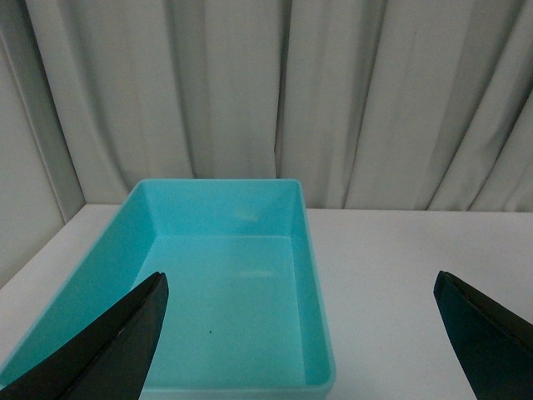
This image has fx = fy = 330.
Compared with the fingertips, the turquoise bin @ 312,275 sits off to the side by 3.6cm right.
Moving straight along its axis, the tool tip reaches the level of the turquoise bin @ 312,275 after 16.5cm.
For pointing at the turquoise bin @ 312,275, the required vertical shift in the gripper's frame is down.
